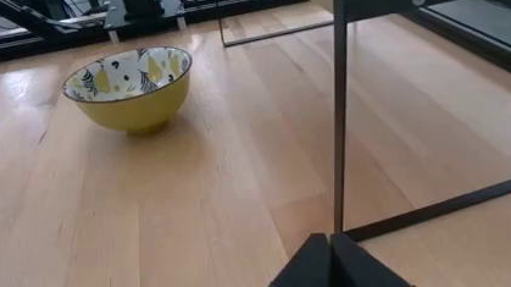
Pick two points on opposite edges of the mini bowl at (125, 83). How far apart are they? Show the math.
Physical size ≈ 9.5 cm
Edge pixels: (76, 104), (187, 80)
Apparent size = √((187 − 76)² + (104 − 80)²) = 114 px
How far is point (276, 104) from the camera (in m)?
0.40
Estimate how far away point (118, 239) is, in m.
0.28
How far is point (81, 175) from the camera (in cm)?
34.3
